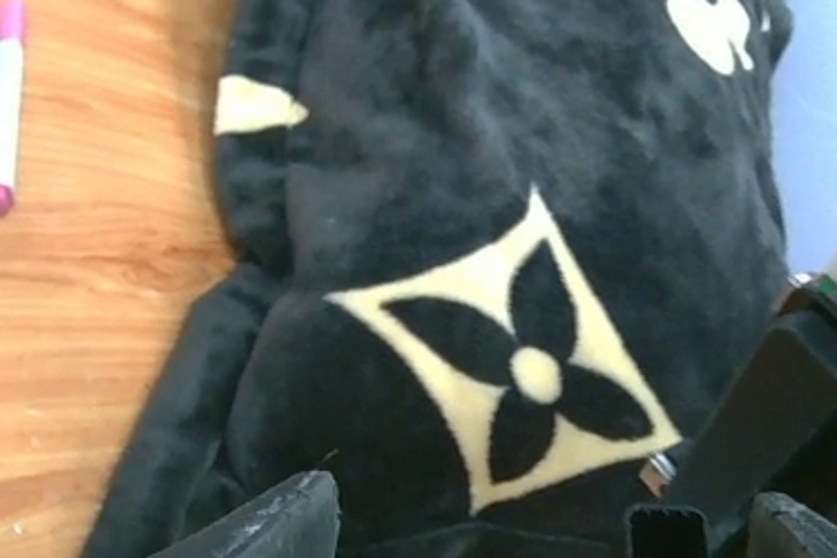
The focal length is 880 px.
The forward offset of the pale pink cap at x=7, y=23 from the gripper's fingertips along the tool axis is 279 millimeters.
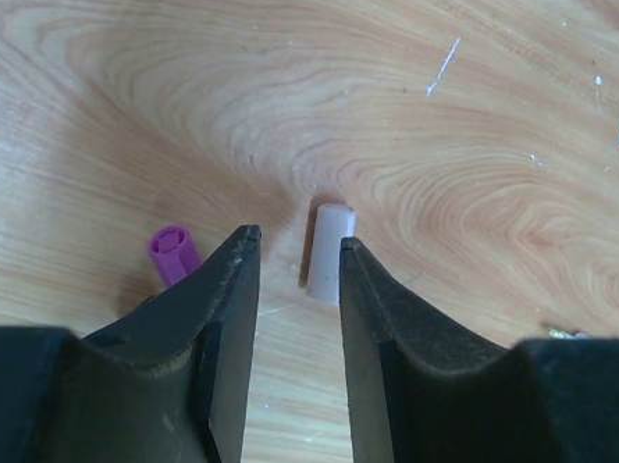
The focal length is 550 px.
The forward offset of the white marker barrel from the gripper's fingertips along the tool axis is 19 millimeters.
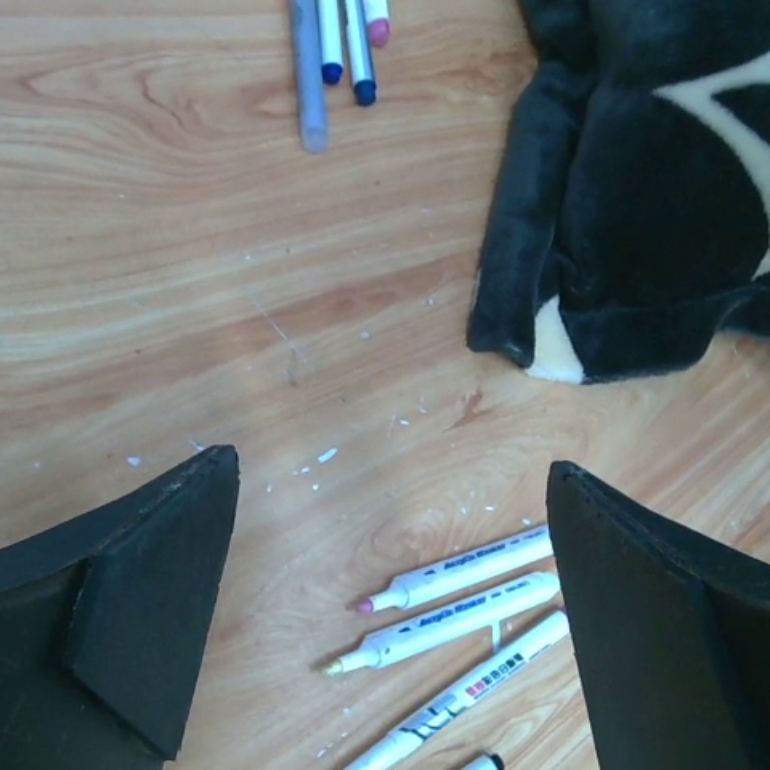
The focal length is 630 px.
The forward offset of the grey marker at x=313, y=127 from the gripper's fingertips along the tool axis is 171 millimeters.
